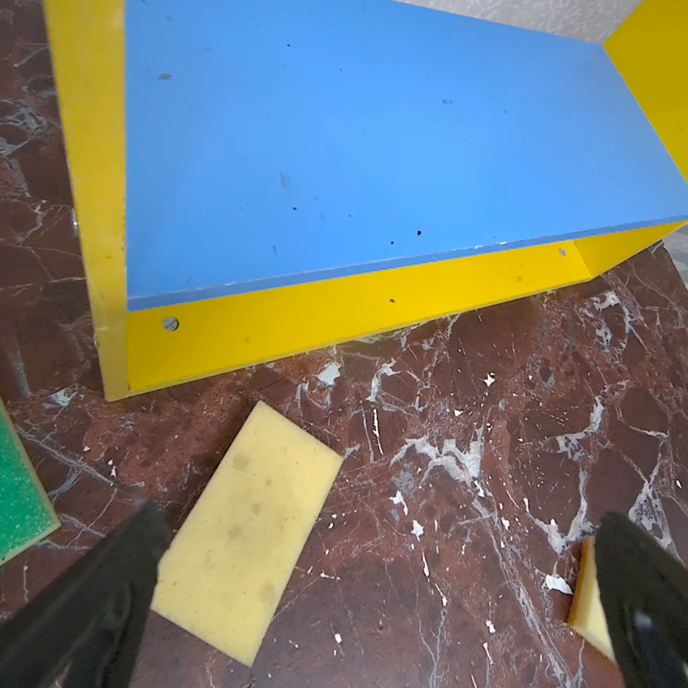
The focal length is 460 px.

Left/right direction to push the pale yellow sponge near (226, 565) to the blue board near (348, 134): right.
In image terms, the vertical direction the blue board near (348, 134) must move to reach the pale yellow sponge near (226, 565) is down.
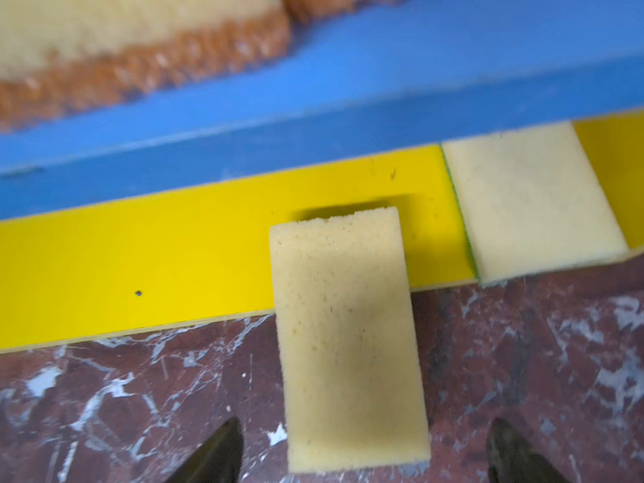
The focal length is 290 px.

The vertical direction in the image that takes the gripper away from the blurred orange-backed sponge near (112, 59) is down.
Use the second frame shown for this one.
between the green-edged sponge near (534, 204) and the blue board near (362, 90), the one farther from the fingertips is the green-edged sponge.
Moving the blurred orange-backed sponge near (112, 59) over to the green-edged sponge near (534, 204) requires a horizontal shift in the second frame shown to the right.
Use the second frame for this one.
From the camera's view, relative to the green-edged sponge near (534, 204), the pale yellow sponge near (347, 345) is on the left.
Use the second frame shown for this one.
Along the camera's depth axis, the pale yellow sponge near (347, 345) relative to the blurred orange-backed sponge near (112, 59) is farther.
